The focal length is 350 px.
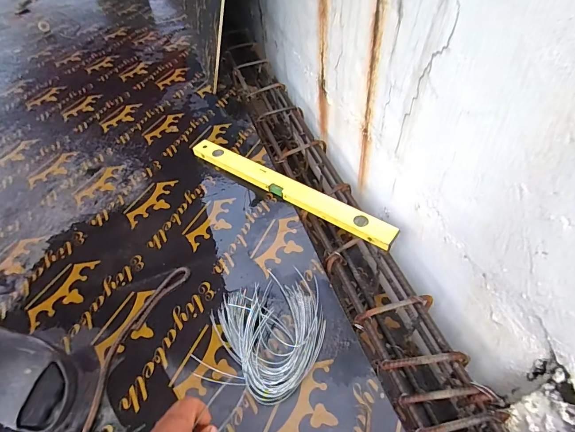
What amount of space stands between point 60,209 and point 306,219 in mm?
607

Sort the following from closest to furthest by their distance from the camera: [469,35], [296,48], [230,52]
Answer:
[469,35]
[296,48]
[230,52]

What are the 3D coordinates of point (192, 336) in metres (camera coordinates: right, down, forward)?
(-0.172, 0.218, 0.625)

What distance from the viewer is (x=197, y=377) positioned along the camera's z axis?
57.5 cm

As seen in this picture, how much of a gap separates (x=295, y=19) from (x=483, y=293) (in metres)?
0.913

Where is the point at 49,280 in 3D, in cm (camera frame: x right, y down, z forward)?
(-49.5, 13.3, 72.1)

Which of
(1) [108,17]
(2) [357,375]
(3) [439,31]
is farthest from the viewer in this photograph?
(1) [108,17]

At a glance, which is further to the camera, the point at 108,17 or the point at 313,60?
the point at 108,17

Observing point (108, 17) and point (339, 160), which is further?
point (108, 17)

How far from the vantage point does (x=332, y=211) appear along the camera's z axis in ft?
2.549

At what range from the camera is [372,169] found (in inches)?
33.19

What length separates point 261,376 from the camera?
0.546 metres

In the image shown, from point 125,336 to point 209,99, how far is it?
0.824m

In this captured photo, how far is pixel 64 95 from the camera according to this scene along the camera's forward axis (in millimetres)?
1216

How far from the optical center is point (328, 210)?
78.1cm

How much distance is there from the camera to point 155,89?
1224 mm

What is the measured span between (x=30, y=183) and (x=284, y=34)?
0.901m

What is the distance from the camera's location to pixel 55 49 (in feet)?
4.913

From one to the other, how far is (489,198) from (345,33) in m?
0.488

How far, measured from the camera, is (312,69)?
1.021 metres

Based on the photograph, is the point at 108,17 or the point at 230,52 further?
the point at 108,17

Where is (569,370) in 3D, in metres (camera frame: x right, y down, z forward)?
(0.360, 0.197, 0.442)

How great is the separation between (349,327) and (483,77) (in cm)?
43.6
